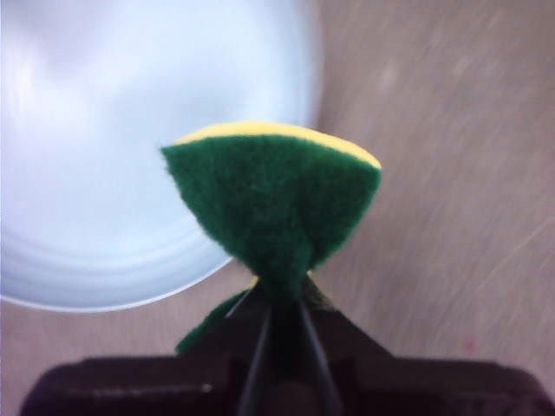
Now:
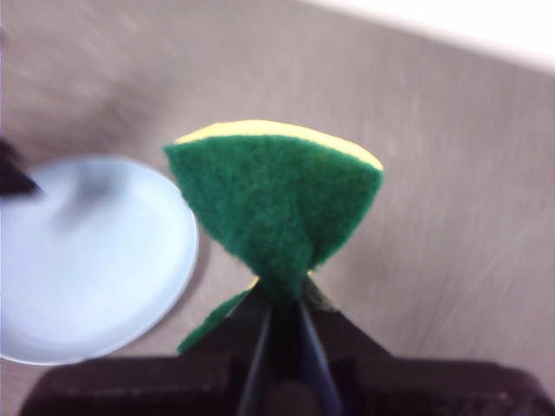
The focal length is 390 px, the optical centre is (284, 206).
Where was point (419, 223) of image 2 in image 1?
[472, 172]
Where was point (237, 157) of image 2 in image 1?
moved
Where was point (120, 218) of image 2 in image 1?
[135, 107]
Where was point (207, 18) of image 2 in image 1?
out of view
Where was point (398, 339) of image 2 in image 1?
[431, 294]
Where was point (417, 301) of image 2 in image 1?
[457, 257]
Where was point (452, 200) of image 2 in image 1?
[511, 153]
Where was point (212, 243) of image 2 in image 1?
hidden
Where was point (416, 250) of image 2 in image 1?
[464, 203]
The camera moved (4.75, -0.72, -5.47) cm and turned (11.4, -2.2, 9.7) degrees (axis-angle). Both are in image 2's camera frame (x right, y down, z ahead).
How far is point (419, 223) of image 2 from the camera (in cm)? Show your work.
Same point in image 1: (472, 172)
Lens distortion: small
Corrected for the turn = (472, 172) rotated by (-11.4, 2.2, -9.7) degrees = (488, 217)
Disparity in x = 488 − 419 = 69 px
Pixels from centre = 488 − 284 = 204 px
Depth = (focal length × move right − pixels from centre × move ahead) ÷ disparity = (390 × 4.75 − 204 × (-5.47)) ÷ 69 = (1852.5 − (-1115.88)) ÷ 69 = 2968.38 ÷ 69 = 43.0 cm
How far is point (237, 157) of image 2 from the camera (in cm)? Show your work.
Same point in image 1: it moved, so can't triangulate
Depth ≈ 10.9 cm
